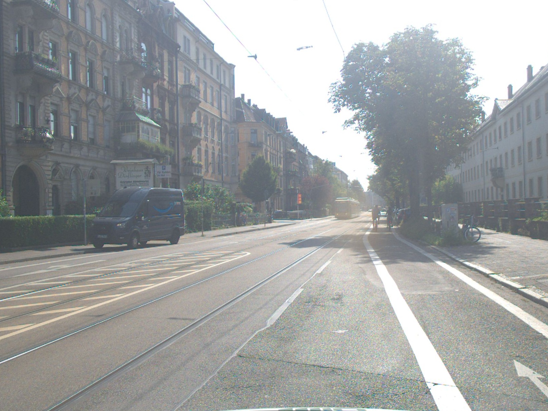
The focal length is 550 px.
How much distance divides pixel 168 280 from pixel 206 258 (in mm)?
5617

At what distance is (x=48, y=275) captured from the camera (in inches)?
562

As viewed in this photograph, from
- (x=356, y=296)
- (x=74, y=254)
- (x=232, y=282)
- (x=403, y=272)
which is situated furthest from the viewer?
(x=74, y=254)

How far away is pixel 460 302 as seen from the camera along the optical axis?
867 cm

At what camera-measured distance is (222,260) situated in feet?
56.5

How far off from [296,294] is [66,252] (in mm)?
14494

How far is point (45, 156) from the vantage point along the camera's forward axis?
109 ft

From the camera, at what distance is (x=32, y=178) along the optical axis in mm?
33498

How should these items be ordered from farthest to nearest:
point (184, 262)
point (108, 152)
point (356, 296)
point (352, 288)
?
point (108, 152), point (184, 262), point (352, 288), point (356, 296)

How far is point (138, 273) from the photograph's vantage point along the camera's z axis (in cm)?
1412

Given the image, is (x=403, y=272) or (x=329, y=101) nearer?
(x=403, y=272)

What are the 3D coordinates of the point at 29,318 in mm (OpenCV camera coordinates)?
(-3648, 1608, 8408)

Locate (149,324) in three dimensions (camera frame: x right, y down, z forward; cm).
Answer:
(-168, 153, 754)

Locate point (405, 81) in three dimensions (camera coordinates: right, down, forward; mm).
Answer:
(6691, -6014, 27866)

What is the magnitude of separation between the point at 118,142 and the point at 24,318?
34.7 m

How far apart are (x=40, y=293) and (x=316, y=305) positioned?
18.6 feet

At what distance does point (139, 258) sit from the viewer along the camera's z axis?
720 inches

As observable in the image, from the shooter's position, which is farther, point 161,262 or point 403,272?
point 161,262

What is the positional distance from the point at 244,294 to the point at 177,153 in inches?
1803

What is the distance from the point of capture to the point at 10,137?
1181 inches

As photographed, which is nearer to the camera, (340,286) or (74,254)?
(340,286)

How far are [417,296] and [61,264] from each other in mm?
11912

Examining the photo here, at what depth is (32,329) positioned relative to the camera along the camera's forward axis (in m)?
7.60
